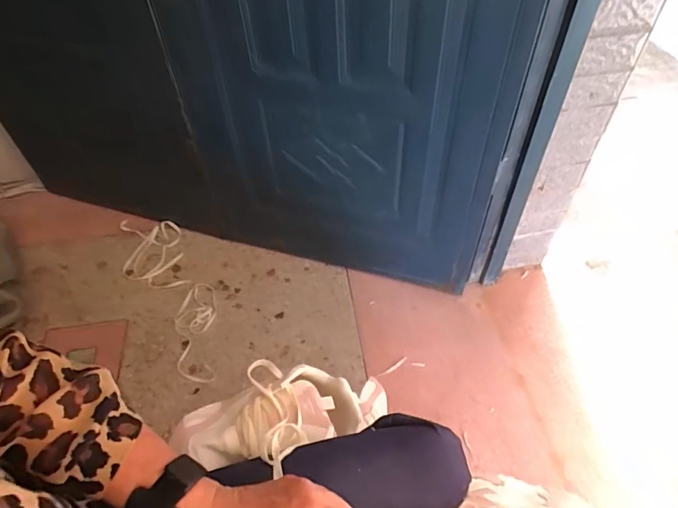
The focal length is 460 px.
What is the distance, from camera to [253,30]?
1021 mm

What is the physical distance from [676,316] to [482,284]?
486 mm

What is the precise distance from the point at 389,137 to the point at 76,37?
648mm

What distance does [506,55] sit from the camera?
70.0cm

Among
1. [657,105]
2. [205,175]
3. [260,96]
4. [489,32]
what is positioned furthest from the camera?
[657,105]

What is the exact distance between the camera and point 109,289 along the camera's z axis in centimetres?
116.1

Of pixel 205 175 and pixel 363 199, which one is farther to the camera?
pixel 205 175

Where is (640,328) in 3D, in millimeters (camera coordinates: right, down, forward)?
(732, 181, 1116)

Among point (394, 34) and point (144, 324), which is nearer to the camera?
point (394, 34)

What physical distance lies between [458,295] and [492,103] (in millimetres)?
503

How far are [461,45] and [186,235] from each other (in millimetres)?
880

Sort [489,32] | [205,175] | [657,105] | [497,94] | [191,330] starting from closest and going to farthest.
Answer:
[489,32] < [497,94] < [191,330] < [205,175] < [657,105]

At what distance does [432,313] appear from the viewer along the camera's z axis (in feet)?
3.555

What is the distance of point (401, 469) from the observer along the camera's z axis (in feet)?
1.402

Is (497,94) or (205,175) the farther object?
(205,175)

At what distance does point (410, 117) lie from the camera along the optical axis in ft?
2.658

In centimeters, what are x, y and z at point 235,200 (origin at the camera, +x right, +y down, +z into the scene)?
(-27.5, -14.3, 122.4)

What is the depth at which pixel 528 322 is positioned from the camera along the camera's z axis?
1089 millimetres

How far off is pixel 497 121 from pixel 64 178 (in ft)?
3.958

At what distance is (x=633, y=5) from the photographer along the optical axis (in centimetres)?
69.5

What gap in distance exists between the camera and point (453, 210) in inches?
37.39

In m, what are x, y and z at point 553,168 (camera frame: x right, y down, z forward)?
(0.429, -0.172, 0.920)

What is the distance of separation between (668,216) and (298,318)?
1.126 metres
